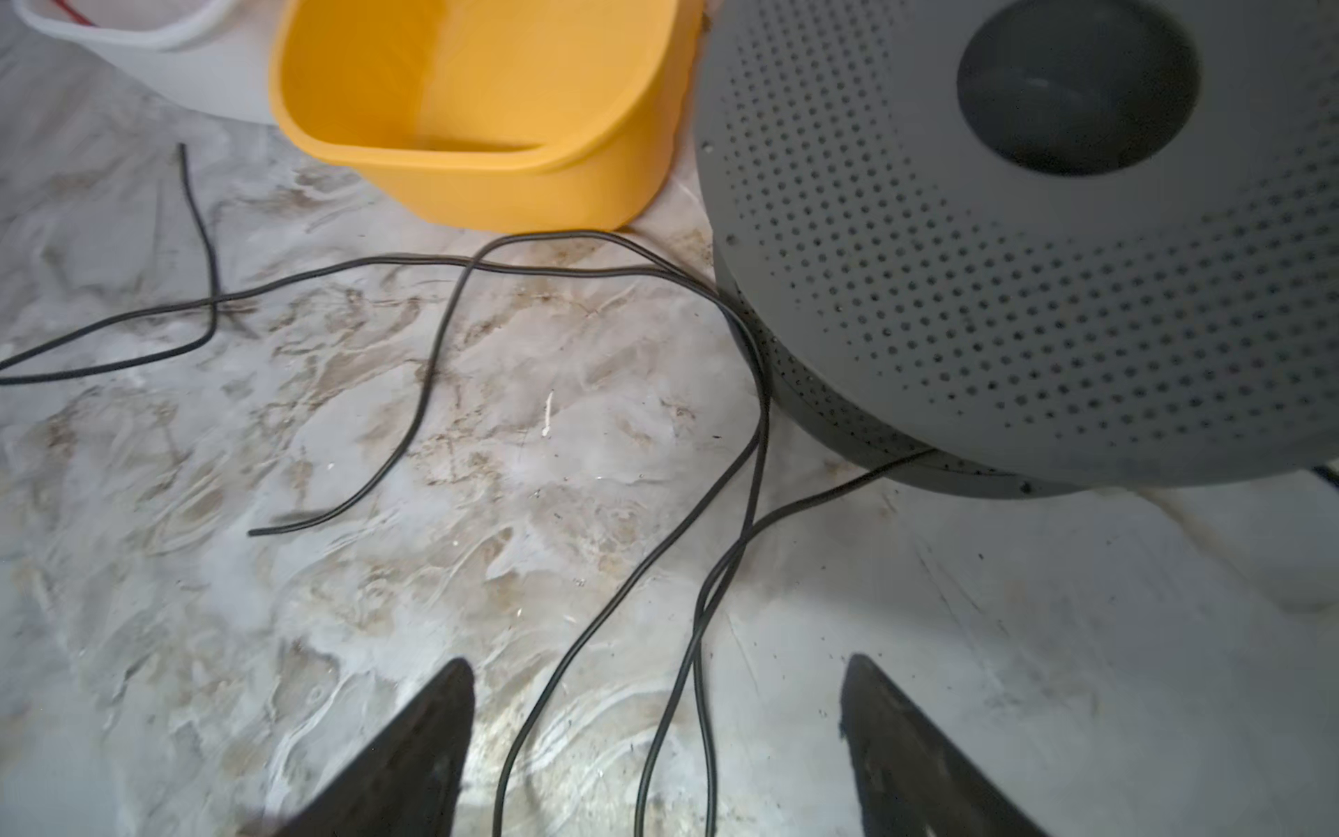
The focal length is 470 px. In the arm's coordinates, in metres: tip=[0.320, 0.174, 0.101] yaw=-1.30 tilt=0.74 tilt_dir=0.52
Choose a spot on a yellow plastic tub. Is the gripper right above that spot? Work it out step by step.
Yellow plastic tub: pixel (499, 109)
Going straight down, the gripper lands at: (702, 617)
Error right in the picture ≈ -0.095 m
Error up in the picture ≈ 0.223 m
Picture right, in the arm's axes = (cos(yaw), sin(yaw)) = (cos(-1.30), sin(-1.30)) = (0.267, -0.964)
Picture up, in the arm's axes = (-sin(yaw), cos(yaw)) = (0.964, 0.267)
Move = error right * picture right + error up * picture up = -0.095 * (0.267, -0.964) + 0.223 * (0.964, 0.267) = (0.190, 0.151) m
Goal = tip + move = (0.320, 0.174) + (0.190, 0.151) = (0.510, 0.325) m
Length of the move = sqrt(0.190^2 + 0.151^2) = 0.243 m
Lined up (within 0.02 m)? 0.243 >= 0.02, so no
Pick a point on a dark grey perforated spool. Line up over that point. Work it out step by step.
Dark grey perforated spool: pixel (1090, 329)
Going straight down, the gripper lands at: (702, 617)
Error right in the picture ≈ 0.099 m
Error up in the picture ≈ 0.069 m
Picture right, in the arm's axes = (cos(yaw), sin(yaw)) = (cos(-1.30), sin(-1.30)) = (0.267, -0.964)
Picture up, in the arm's axes = (-sin(yaw), cos(yaw)) = (0.964, 0.267)
Move = error right * picture right + error up * picture up = 0.099 * (0.267, -0.964) + 0.069 * (0.964, 0.267) = (0.093, -0.077) m
Goal = tip + move = (0.320, 0.174) + (0.093, -0.077) = (0.413, 0.097) m
Length of the move = sqrt(0.093^2 + (-0.077)^2) = 0.121 m
Lined up before moving (within 0.02 m)? 0.121 >= 0.02, so no
